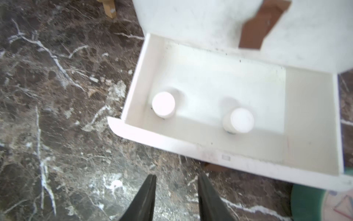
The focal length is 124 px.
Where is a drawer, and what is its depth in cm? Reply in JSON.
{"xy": [210, 151], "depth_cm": 13.2}
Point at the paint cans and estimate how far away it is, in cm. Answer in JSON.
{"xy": [163, 104], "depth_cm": 17.5}
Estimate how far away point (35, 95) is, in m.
0.223
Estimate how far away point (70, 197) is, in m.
0.190
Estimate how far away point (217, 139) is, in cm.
20.0
